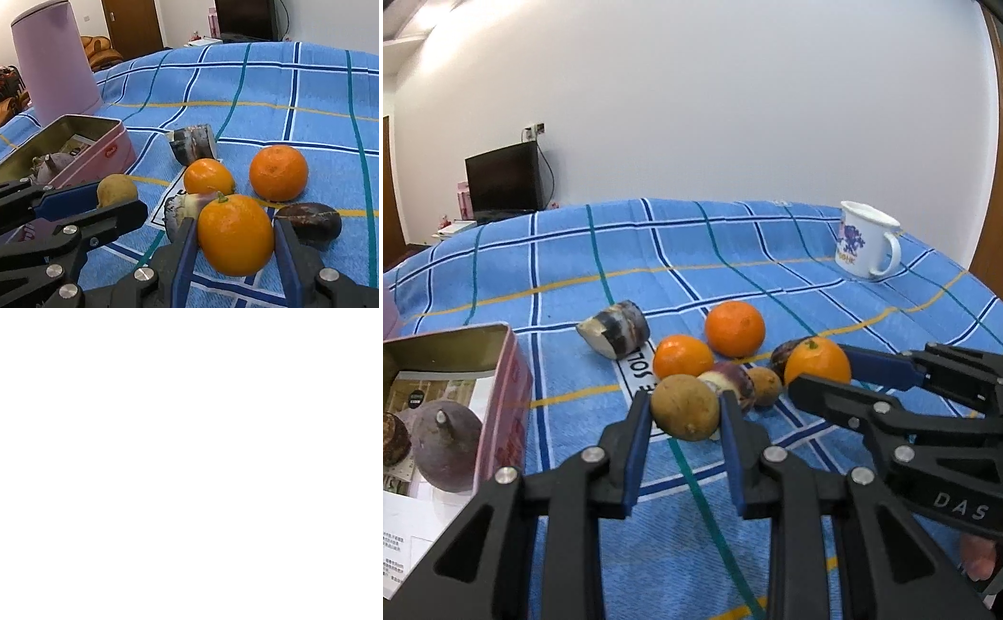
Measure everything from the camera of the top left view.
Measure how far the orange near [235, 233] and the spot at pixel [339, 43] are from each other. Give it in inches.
62.2 inches
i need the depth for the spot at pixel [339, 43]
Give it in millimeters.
1239 millimeters
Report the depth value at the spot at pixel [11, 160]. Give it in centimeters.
29.0 centimeters
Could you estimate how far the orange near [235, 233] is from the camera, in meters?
0.104 meters
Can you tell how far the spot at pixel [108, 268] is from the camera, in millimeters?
175 millimeters
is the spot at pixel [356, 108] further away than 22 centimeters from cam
yep
